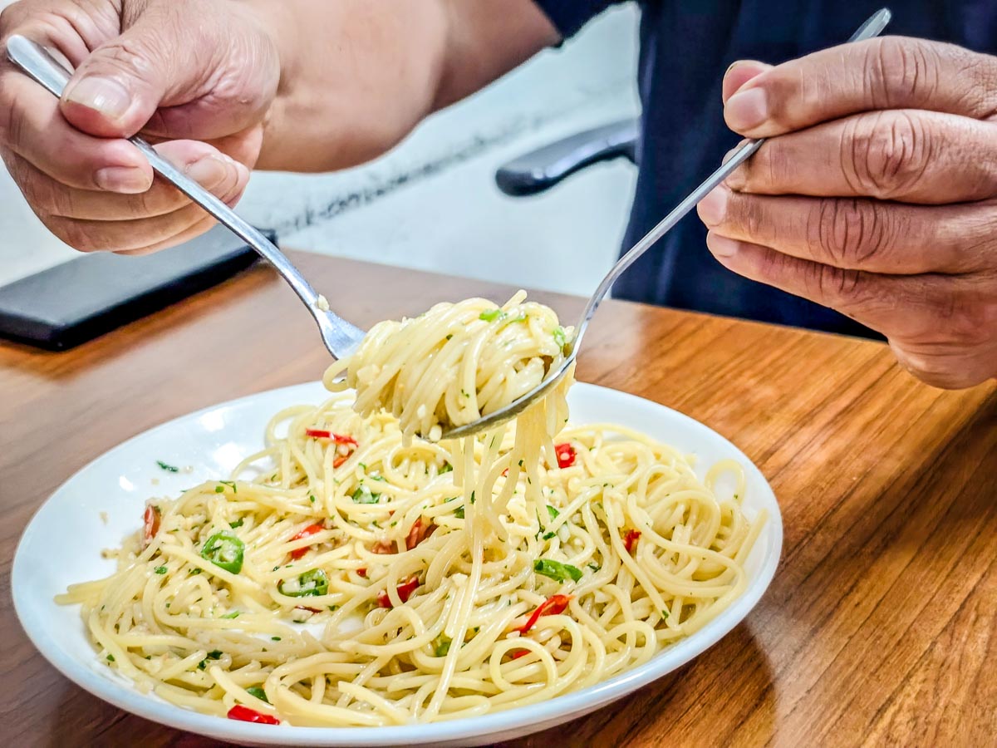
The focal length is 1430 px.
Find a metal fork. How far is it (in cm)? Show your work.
Position in the image: (225, 215)
Opposite edges: (13, 36), (357, 341)
Size in pixels = √((357 - 13)² + (341 - 36)²) = 460 px
True size ≈ 14.0 cm
Depth = focal length · true size / size in pixels = 1430 · 14.0 / 460 = 43.5 cm
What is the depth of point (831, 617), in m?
0.406
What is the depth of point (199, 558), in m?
0.437
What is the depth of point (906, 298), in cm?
43.4
